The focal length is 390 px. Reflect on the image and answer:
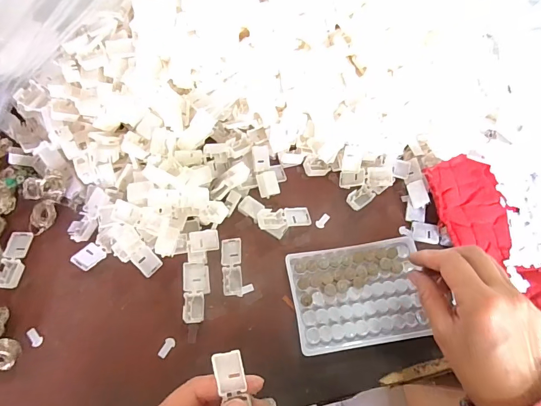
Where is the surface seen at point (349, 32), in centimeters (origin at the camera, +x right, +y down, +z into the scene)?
(8.3, -17.9, 40.6)

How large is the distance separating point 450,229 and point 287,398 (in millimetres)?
221

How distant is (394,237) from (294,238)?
102mm

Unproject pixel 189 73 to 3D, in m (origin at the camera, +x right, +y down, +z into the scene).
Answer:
(-0.083, -0.132, 0.396)

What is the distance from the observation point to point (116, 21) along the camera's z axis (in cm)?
39.2

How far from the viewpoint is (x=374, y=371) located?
0.343 meters

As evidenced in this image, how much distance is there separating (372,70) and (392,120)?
5.7 centimetres

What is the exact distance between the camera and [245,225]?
0.400m

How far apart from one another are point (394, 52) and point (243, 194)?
21.8cm

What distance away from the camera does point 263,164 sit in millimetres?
411

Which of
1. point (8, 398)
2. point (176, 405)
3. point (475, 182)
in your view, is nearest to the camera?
point (176, 405)

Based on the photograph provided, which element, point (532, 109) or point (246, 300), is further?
point (532, 109)

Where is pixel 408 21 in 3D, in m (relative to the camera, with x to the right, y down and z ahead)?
(0.143, -0.187, 0.399)

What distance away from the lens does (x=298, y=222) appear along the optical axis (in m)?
0.397

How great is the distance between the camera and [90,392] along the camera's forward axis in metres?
0.330

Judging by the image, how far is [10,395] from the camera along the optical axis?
0.332 m

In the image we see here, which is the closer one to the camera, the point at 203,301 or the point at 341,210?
the point at 203,301

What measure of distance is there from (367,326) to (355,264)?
0.192 ft

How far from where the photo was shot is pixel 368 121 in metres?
0.413

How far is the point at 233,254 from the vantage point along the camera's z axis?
0.381 meters

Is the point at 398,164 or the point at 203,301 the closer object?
the point at 203,301

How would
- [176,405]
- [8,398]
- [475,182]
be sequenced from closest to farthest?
[176,405]
[8,398]
[475,182]

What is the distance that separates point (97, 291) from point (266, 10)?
328 millimetres
